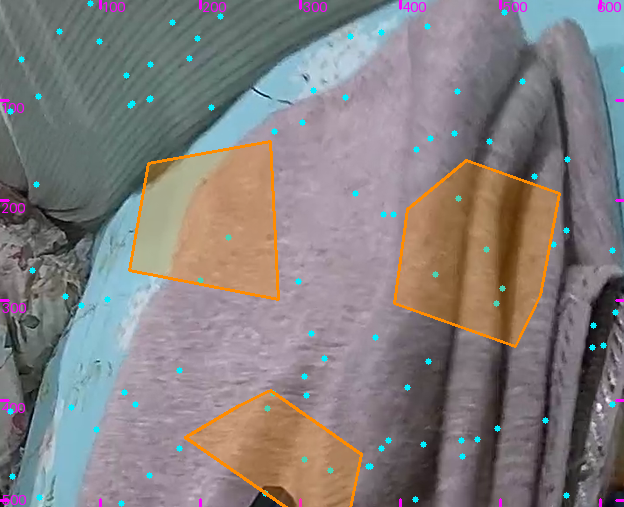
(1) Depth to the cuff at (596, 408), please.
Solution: 8.4 centimeters
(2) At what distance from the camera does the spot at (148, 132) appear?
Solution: 46.3 centimeters
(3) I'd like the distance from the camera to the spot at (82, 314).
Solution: 56.0 centimeters
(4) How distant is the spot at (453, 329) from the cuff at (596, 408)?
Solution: 3.0 centimeters
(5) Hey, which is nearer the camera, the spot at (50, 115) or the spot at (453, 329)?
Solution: the spot at (453, 329)
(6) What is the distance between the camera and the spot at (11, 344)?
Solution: 63.0 centimeters
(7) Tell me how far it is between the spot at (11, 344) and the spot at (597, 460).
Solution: 71.8 centimeters
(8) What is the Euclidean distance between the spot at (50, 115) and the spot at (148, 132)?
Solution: 13.3 centimeters
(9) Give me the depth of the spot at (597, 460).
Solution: 8.0 centimeters
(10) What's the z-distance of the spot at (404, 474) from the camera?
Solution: 8.6 centimeters
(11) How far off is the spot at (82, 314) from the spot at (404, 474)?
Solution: 54.7 centimeters
